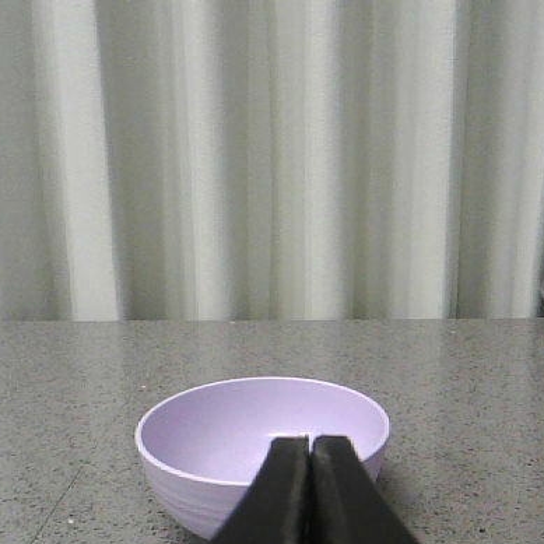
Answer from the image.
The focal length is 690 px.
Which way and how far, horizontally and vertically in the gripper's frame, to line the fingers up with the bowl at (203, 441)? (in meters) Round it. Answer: 0.06 m to the left, then 0.14 m down
